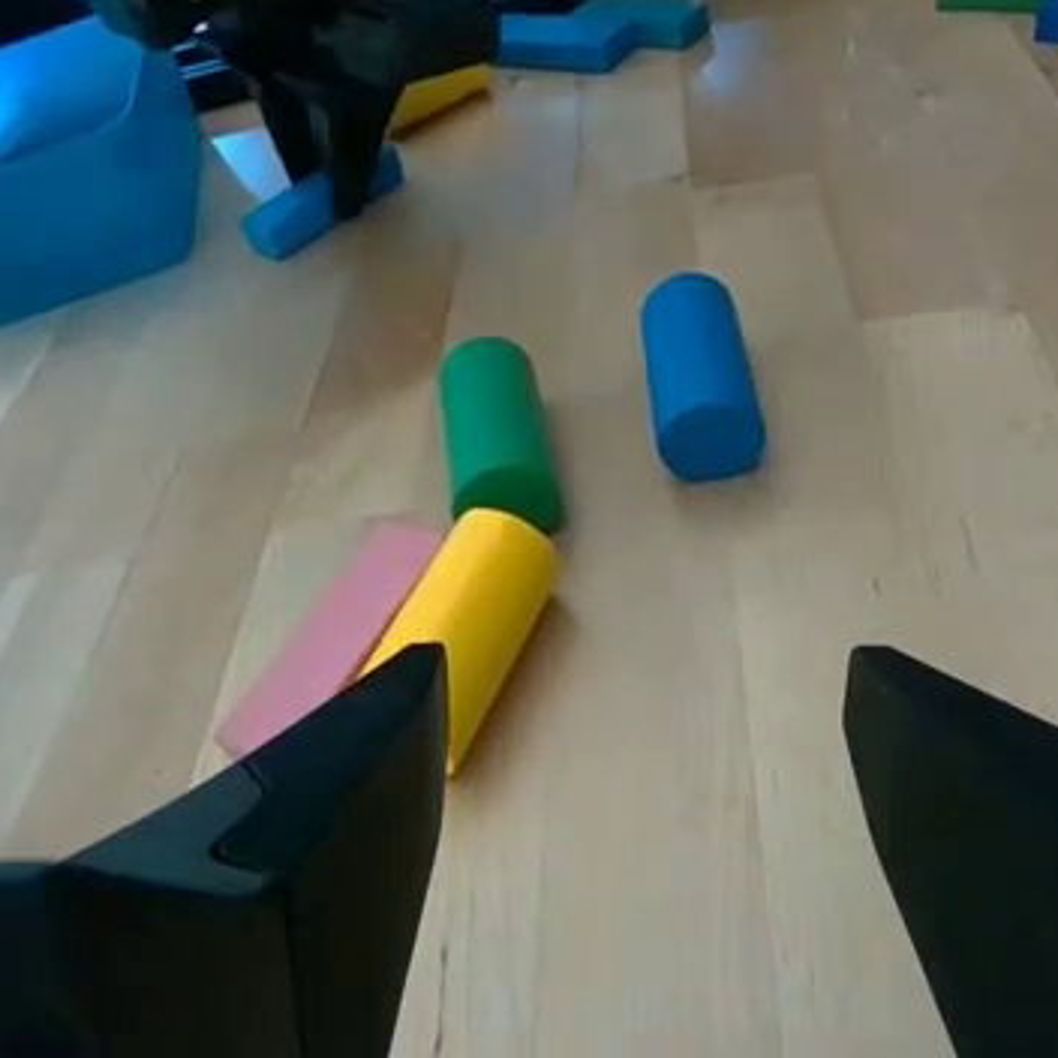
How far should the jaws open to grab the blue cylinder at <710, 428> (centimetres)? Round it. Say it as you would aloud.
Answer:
three centimetres
